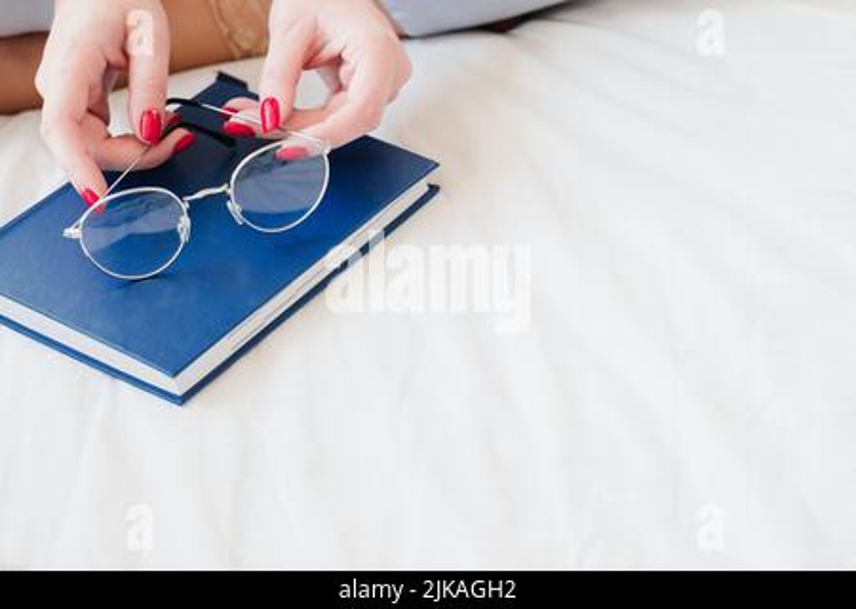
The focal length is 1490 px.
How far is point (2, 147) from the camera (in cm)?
82.8
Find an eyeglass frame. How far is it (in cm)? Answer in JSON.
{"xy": [202, 193], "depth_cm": 74.7}
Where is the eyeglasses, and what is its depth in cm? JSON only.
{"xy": [166, 214], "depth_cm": 72.9}
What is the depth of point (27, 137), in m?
0.831
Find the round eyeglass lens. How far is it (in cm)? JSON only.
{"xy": [136, 233], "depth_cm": 72.2}
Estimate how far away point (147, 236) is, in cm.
72.1
